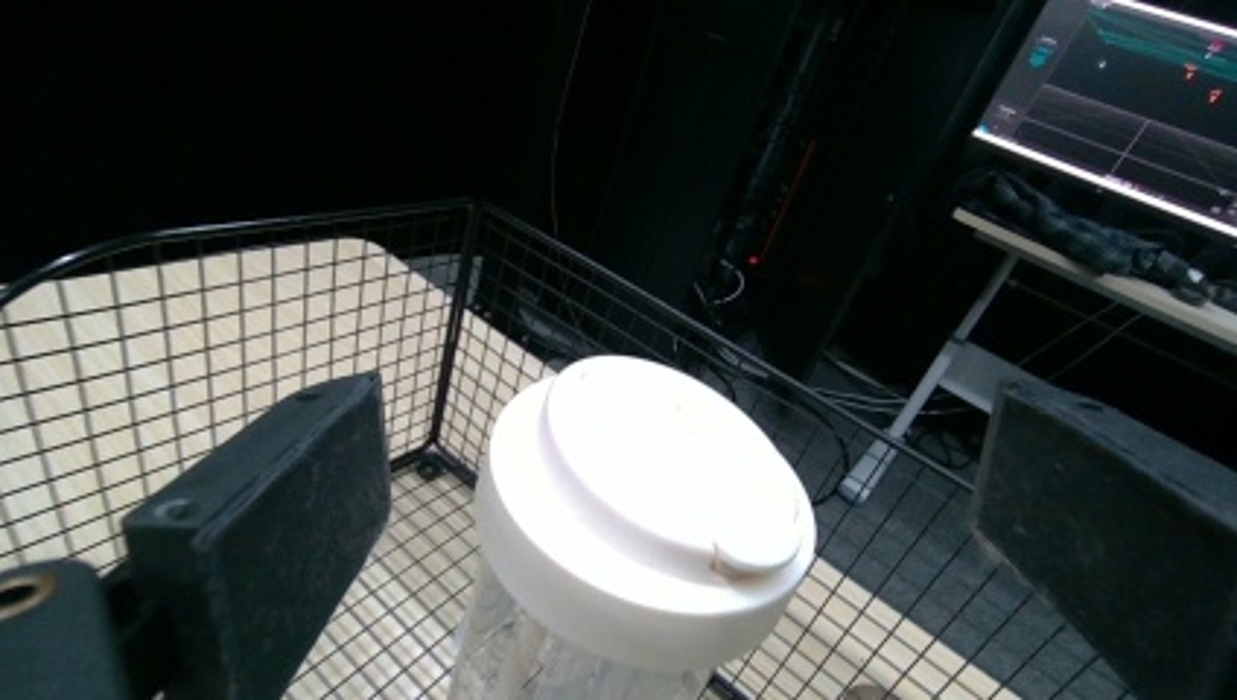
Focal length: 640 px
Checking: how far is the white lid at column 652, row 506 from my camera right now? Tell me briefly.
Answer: From the lens, the white lid at column 652, row 506 is about 0.137 meters away.
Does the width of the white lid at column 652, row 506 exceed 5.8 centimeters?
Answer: Yes
